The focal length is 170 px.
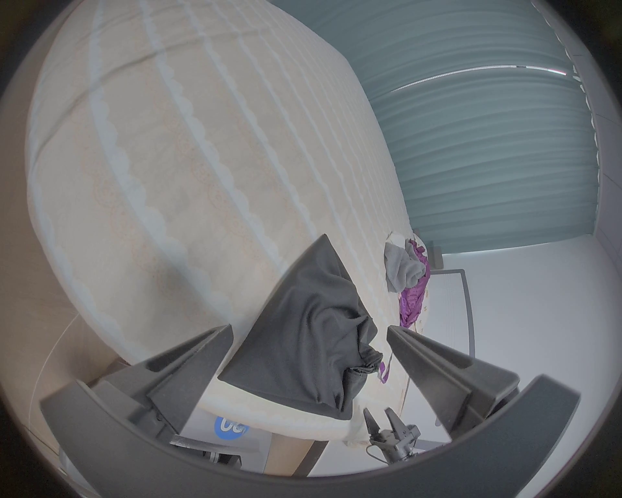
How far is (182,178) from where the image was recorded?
0.366ft

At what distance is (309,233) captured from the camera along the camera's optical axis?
23.1 centimetres

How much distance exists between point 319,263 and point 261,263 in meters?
0.08

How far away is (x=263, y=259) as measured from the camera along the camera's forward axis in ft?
0.56

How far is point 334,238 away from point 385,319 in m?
0.36

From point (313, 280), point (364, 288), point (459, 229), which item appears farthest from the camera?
point (459, 229)

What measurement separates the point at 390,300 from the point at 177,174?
24.53 inches

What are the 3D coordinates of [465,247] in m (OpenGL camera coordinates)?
(1.670, 0.019, -1.419)

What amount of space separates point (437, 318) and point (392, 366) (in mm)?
842

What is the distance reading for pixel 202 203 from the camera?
125 millimetres

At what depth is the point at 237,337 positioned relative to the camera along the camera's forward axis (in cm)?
13.7

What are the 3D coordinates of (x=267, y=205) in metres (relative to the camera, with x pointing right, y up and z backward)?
(-0.048, 0.049, -0.181)

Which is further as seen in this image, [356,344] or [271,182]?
[356,344]

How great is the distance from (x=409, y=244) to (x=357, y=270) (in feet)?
1.35

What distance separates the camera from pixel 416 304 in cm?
65.1

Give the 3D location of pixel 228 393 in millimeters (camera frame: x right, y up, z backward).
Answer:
(-77, -136, -118)

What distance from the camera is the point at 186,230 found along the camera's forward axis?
113 mm

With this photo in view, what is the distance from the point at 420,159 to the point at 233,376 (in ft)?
5.74

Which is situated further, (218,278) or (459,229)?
(459,229)

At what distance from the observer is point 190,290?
0.11 metres

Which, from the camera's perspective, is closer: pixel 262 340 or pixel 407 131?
pixel 262 340

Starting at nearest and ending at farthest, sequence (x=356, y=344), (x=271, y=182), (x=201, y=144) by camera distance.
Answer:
1. (x=201, y=144)
2. (x=271, y=182)
3. (x=356, y=344)

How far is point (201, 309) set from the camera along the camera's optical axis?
0.12m
